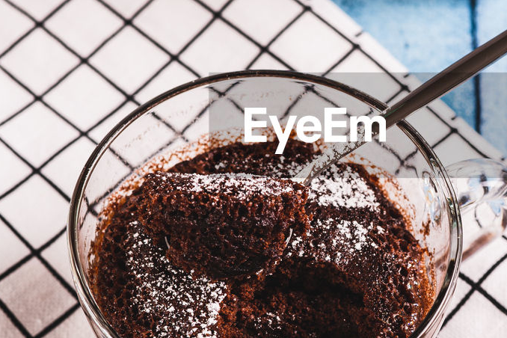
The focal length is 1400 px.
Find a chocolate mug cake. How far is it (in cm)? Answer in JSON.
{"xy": [259, 271], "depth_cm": 37.7}
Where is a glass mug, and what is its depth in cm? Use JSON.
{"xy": [401, 155], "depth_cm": 39.9}
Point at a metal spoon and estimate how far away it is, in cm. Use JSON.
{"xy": [458, 72], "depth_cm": 38.5}
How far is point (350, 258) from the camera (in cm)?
38.3
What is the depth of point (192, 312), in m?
0.371
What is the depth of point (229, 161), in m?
0.405
